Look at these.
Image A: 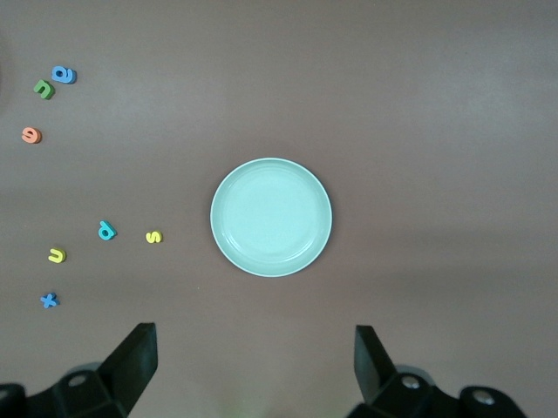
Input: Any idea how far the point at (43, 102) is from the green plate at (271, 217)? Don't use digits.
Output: seventeen inches
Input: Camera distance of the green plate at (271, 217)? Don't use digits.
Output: twenty-two inches
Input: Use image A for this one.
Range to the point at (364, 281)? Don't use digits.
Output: twenty-three inches
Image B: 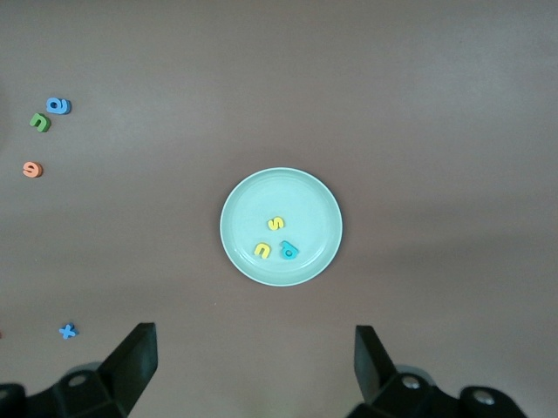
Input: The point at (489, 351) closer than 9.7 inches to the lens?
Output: no
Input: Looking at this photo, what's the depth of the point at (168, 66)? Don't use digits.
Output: twenty-one inches
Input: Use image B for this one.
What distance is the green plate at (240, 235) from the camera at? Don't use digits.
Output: twenty-two inches
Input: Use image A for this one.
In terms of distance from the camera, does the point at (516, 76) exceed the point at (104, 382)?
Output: yes
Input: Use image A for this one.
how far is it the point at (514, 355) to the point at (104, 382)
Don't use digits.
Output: twenty-eight inches
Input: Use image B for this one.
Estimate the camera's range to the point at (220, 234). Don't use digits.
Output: twenty-three inches
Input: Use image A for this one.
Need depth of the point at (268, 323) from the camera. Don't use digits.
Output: twenty-four inches
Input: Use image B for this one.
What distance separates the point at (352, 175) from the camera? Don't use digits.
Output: twenty-two inches
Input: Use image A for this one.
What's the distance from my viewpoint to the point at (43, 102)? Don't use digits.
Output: twenty-two inches
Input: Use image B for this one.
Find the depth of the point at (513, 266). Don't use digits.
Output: twenty-three inches
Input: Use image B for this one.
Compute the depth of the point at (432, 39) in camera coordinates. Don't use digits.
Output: twenty inches
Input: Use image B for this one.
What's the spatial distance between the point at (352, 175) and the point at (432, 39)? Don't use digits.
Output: nine inches
